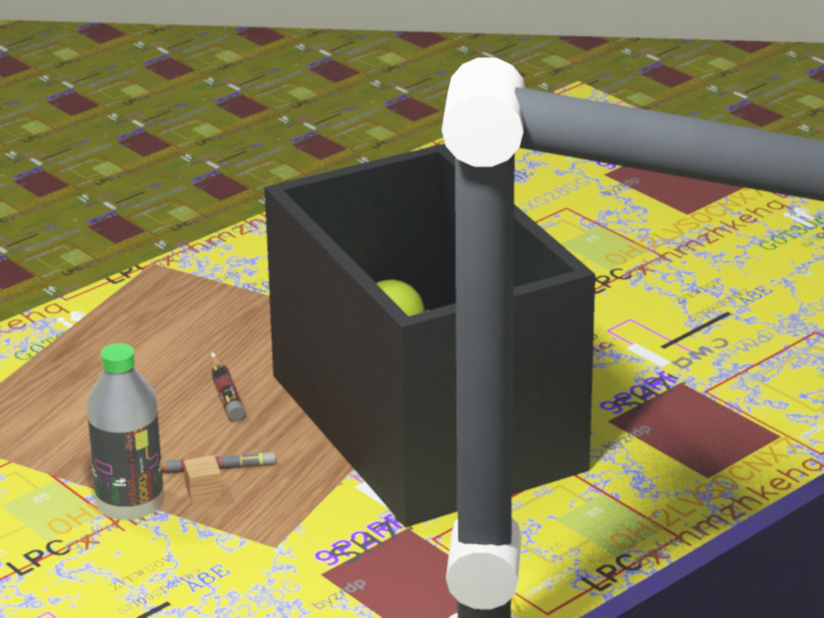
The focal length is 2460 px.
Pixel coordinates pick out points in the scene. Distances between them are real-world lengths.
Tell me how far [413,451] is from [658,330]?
0.44 metres

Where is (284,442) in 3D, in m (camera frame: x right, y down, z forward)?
(-0.126, 0.132, 2.430)

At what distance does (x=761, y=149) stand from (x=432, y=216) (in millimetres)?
721

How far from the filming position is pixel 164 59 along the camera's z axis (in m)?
5.30

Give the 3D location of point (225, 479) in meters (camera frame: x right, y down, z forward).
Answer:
(-0.180, 0.164, 2.377)

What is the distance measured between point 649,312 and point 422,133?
7.832 feet

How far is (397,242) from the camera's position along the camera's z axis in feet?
8.24

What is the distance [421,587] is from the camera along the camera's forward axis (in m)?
2.23

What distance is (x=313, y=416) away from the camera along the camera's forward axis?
8.054ft

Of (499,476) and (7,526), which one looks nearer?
(499,476)

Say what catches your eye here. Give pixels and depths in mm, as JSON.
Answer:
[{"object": "marker", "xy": [227, 390], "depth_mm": 2480}, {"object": "bottle", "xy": [124, 439], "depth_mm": 2274}]

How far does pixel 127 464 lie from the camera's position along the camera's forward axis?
2289mm

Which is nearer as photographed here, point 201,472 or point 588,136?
point 588,136

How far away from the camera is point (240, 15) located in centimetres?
543.1

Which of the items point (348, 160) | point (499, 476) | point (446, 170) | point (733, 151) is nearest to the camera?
point (733, 151)

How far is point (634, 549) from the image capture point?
7.455ft

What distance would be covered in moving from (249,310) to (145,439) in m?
0.39

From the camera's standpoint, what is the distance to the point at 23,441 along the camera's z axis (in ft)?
7.99
